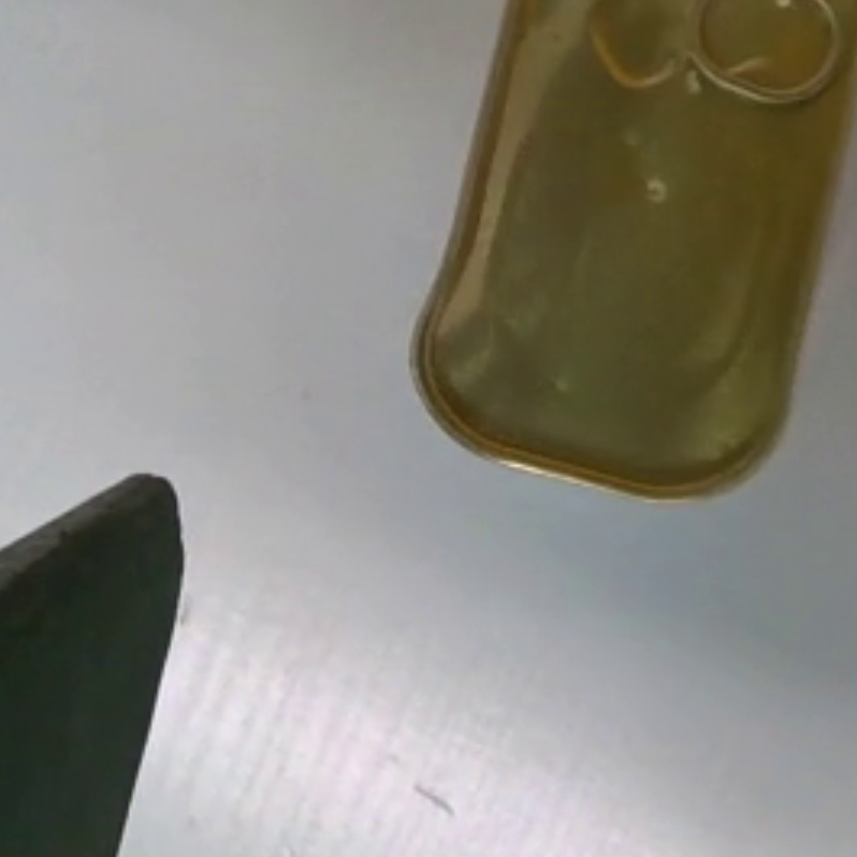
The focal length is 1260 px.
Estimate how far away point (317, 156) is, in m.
0.241
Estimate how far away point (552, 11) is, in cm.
18.9
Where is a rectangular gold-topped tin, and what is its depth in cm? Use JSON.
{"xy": [616, 310], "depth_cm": 18.3}
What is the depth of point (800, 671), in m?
0.225
